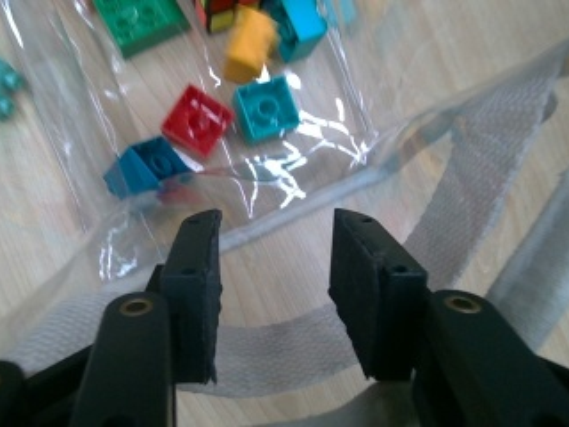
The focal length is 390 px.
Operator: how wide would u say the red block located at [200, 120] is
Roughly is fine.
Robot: 3 cm
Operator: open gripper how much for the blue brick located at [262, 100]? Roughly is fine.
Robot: 3 cm
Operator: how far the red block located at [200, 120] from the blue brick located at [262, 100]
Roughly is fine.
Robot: 4 cm
